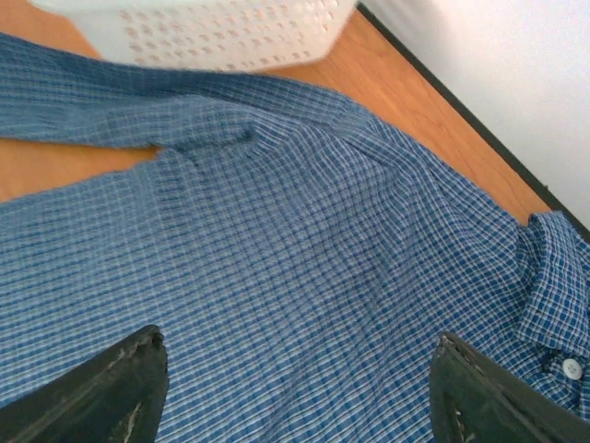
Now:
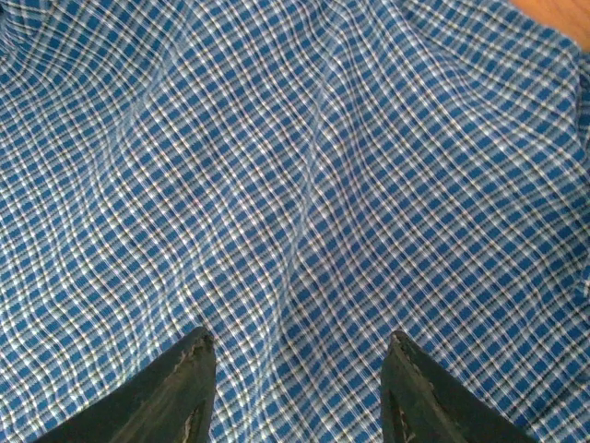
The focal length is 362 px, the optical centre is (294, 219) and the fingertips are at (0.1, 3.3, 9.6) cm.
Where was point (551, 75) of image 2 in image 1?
[506, 232]
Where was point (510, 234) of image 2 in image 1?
[484, 305]
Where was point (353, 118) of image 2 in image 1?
[411, 231]
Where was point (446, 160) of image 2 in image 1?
[455, 262]
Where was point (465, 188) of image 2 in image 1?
[463, 278]
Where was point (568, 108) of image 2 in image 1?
[513, 249]
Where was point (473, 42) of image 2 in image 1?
[471, 209]
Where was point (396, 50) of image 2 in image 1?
[435, 204]
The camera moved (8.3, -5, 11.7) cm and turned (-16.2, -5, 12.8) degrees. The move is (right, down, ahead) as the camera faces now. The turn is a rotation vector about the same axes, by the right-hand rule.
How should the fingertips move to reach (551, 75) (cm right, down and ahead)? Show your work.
In image 1: (506, 232)
Lens distortion: small
With the camera's turn undone = (506, 232) rotated by (16.2, 5, -12.8) degrees = (548, 69)
Parallax in y = 69 - 75 = -6 px, too small to triangulate
Depth ≈ 14.1 cm
Right of the camera ≈ 10.2 cm
Down from the camera ≈ -5.7 cm
From the fingertips = (right, down, depth) - fingertips = (10.2, -5.7, 14.1) - (0.1, 3.3, 9.6) = (10.1, -9.0, 4.5) cm
Is that point where the fingertips would close? no
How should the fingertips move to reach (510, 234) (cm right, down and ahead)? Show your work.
In image 1: (484, 305)
Lens distortion: small
With the camera's turn undone = (484, 305) rotated by (16.2, 5, -12.8) degrees = (528, 154)
Parallax in y = 154 - 234 = -80 px
Pixels from centre = 154 - 219 = -65 px
Depth = (focal length · move down - pixels from centre · move ahead) / parallax = (362 · (-5) - (-65) · 11.7) / (-80) = (-1810 - (-760.5)) / (-80) = -1049.5 / (-80) = 13.1 cm
Right of the camera = (x - centre x) · depth / focal length = (510 - 294) · 13.1 / 362 = 7.8 cm
Down from the camera = (y - centre y) · depth / focal length = (234 - 219) · 13.1 / 362 = 0.5 cm
From the fingertips = (right, down, depth) - fingertips = (7.8, 0.5, 13.1) - (0.1, 3.3, 9.6) = (7.7, -2.8, 3.5) cm
Is that point where the fingertips would close? no
